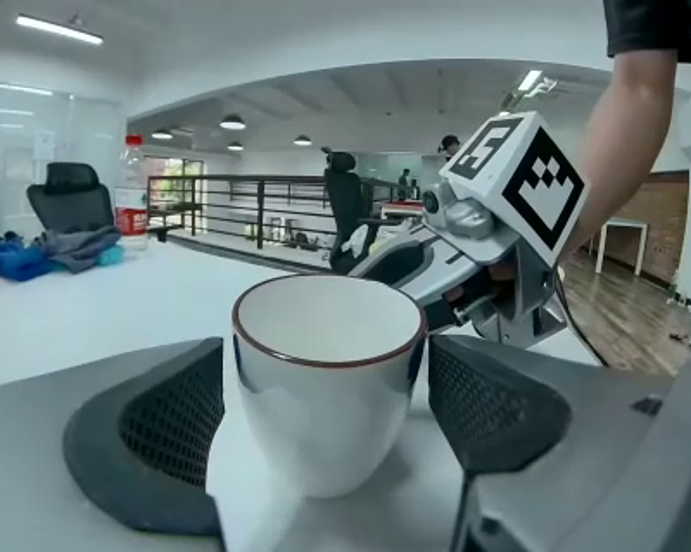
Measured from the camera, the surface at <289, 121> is 4.57 m away.
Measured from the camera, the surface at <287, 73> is 2.31 m away.
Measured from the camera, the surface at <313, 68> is 2.20 m away.
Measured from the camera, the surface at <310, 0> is 1.91 m away.
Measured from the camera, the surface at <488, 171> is 0.13 m away.
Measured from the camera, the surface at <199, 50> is 2.53 m away.
